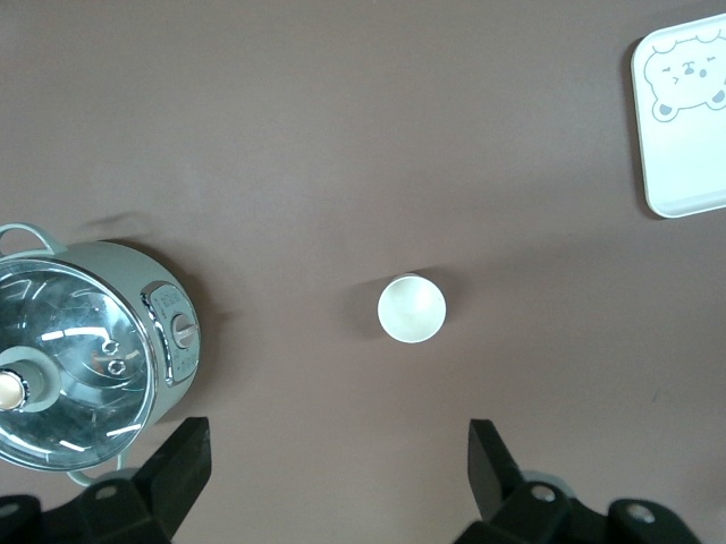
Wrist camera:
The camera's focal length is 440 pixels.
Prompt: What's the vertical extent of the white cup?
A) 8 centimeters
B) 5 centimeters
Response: B)

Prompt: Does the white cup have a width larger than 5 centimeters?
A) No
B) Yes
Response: B)

